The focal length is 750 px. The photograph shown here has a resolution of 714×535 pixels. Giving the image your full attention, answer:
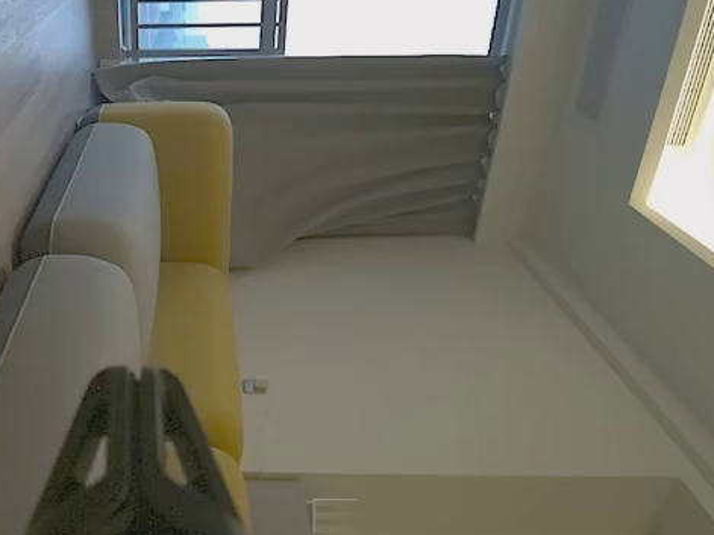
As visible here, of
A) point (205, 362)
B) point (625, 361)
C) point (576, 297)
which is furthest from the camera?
point (576, 297)

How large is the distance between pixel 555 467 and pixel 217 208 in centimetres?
158.0

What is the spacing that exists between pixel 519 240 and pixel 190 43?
207.3 cm

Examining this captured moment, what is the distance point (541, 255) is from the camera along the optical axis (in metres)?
4.25

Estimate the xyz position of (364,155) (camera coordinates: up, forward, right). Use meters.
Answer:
(0.572, 3.935, 0.020)

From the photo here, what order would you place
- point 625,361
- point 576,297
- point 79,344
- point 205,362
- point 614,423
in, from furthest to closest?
point 576,297, point 625,361, point 614,423, point 205,362, point 79,344

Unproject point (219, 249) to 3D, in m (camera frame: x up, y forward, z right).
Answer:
(0.082, 3.119, -0.579)

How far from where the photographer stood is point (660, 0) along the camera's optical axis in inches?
136.92

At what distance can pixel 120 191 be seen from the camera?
216.2cm

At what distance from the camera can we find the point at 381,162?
3973 mm

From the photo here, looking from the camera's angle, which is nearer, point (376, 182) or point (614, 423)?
point (614, 423)

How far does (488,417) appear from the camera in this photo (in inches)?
116.72

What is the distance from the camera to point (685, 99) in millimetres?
3305

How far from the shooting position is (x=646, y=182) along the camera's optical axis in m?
3.43

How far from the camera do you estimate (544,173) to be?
4.24m

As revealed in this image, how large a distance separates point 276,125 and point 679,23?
5.585ft

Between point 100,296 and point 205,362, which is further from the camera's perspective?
point 205,362

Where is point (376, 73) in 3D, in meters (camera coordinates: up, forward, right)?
(0.961, 3.852, 0.077)

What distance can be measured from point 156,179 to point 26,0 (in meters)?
0.85

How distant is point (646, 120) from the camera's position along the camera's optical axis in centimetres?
353.4

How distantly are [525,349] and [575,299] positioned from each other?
20.79 inches

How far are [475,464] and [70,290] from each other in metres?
1.64

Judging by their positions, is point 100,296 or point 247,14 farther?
point 247,14
